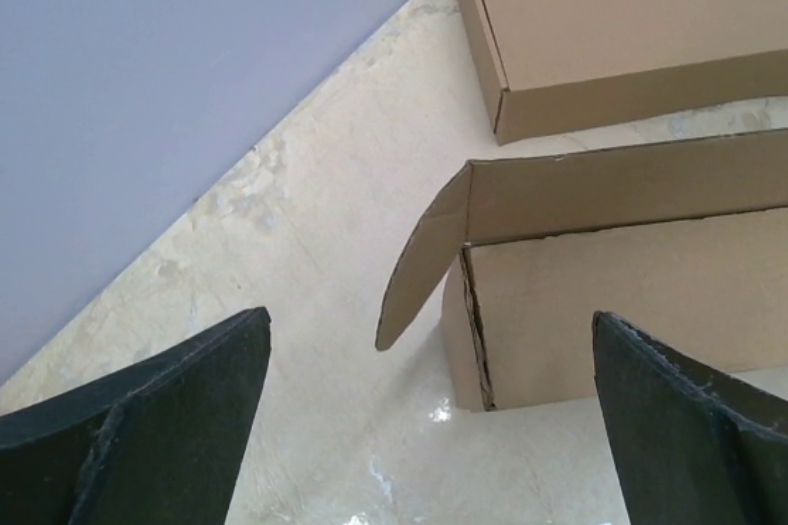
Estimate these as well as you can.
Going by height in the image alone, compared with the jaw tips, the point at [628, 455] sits lower.
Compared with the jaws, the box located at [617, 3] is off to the right.
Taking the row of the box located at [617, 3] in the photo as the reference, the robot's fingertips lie below it.
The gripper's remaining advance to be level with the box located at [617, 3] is 314 mm.
